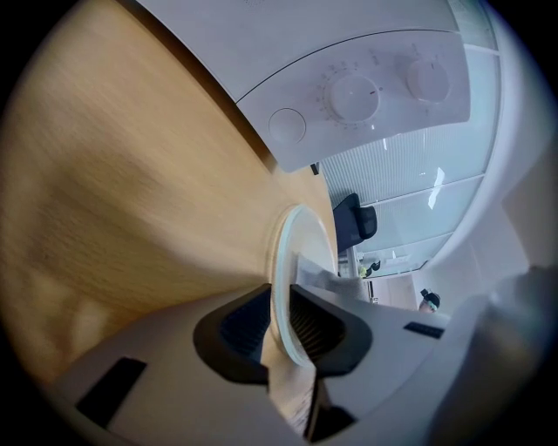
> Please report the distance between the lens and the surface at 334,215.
38.6in.
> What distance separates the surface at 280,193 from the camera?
The camera is 7.0in from the surface at 280,193.
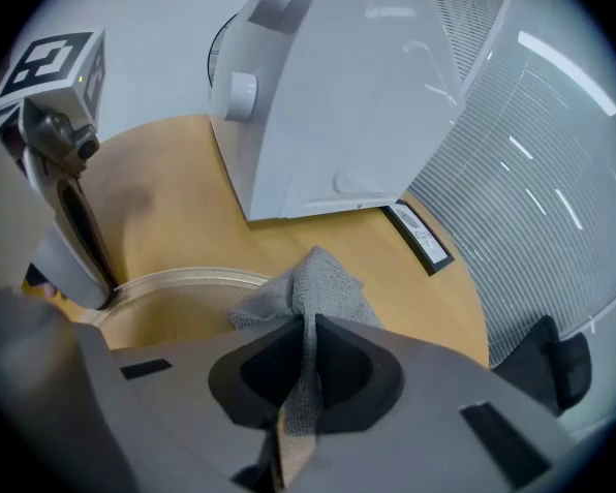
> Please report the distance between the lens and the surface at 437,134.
6.6in.
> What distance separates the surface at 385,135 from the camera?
The camera is 5.0in from the surface at 385,135.
